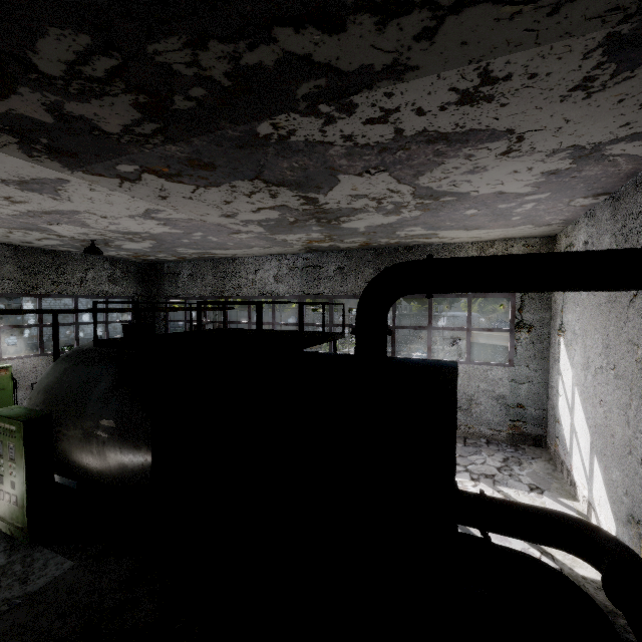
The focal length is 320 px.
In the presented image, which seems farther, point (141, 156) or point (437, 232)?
point (437, 232)

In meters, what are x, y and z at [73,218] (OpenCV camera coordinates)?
(-6.40, -2.66, 8.31)

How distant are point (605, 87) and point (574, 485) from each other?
8.71 m

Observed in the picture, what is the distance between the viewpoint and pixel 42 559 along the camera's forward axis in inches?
232

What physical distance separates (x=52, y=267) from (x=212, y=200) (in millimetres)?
10672

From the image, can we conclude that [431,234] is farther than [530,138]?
Yes

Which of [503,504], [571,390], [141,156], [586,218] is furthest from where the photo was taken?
[571,390]

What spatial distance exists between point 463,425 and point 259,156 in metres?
10.9

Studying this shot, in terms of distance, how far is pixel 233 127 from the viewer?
4059 mm

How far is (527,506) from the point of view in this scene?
5.52 metres

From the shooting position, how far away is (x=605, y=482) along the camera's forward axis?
636 centimetres

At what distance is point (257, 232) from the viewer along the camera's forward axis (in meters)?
9.84

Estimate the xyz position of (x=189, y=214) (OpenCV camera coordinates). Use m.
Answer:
(-3.25, -2.63, 7.91)

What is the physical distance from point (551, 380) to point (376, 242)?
23.6ft

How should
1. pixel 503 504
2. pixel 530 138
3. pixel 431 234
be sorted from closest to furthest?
pixel 530 138 → pixel 503 504 → pixel 431 234

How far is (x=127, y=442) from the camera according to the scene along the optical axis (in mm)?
5844

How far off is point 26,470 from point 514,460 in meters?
12.0

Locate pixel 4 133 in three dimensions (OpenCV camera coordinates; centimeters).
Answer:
(-416, -246, 421)

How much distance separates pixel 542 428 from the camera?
34.6 feet

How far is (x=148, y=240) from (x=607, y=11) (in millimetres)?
11902

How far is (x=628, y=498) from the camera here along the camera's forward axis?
5504 millimetres

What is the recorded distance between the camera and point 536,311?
10.5 metres
